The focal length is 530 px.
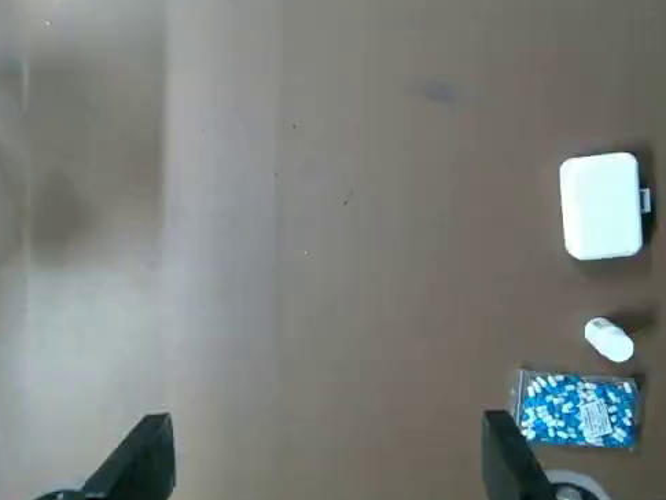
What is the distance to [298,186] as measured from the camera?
59.5 centimetres

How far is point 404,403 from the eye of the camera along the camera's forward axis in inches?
24.42

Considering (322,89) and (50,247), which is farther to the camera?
(50,247)

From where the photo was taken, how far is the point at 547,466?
0.612 metres

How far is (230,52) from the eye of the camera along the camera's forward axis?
0.580 m

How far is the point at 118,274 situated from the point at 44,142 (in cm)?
17.2

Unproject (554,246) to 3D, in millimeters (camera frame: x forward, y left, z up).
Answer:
(574, -244, 4)

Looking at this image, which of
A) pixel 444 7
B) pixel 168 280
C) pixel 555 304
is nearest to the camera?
pixel 444 7

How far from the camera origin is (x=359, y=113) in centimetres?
57.5

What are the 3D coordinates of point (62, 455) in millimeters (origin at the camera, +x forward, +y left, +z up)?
(681, 333, -253)

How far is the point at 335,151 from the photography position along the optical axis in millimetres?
584

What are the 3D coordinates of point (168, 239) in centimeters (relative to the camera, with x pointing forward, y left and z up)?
(62.2, 18.9, 1.2)

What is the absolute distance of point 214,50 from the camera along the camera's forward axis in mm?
581

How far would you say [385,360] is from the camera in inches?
24.22

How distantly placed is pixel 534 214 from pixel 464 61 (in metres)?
0.183

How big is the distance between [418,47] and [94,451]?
613 mm

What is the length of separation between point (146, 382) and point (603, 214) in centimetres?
55.1

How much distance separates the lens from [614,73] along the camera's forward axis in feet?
1.765

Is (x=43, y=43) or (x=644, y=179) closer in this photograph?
(x=644, y=179)

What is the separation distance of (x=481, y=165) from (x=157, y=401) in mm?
470

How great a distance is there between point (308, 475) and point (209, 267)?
27.6 centimetres

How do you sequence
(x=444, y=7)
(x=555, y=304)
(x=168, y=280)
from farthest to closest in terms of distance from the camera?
(x=168, y=280) > (x=555, y=304) > (x=444, y=7)

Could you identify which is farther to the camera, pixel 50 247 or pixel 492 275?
pixel 50 247
